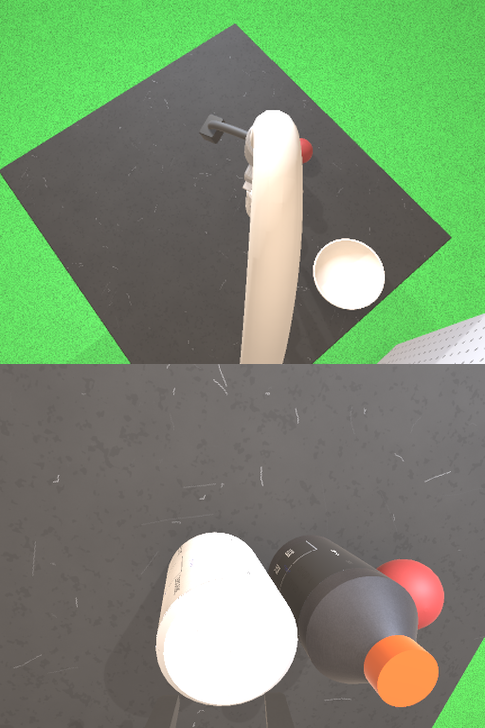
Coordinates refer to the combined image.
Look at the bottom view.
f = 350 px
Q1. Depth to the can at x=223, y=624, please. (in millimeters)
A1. 175 mm

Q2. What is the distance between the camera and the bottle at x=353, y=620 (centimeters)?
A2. 18.0 cm

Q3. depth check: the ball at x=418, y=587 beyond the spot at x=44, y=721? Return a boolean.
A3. false

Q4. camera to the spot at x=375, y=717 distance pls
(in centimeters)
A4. 34.7 cm

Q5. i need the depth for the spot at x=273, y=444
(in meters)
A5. 0.264 m

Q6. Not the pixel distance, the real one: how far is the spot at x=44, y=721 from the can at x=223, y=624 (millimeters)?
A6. 226 mm

